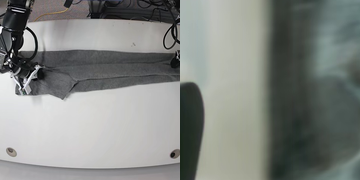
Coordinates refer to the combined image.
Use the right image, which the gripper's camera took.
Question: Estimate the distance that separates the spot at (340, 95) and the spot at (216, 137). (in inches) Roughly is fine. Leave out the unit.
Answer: 2

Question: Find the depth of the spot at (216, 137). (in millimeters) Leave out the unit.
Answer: 133

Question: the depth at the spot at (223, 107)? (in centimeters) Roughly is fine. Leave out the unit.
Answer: 13

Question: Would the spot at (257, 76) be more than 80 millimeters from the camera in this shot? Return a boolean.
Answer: true

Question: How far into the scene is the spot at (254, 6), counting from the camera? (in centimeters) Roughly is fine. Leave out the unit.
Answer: 14

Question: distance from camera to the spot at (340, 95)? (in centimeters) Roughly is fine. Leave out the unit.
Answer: 13

